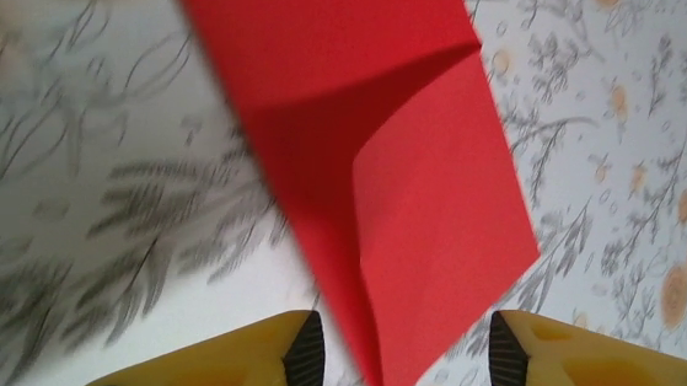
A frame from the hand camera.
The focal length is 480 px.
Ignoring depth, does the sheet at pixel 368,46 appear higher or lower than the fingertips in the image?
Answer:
Higher
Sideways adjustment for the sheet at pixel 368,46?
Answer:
Left: 1.1 cm
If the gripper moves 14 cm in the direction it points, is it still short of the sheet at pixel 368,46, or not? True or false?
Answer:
False
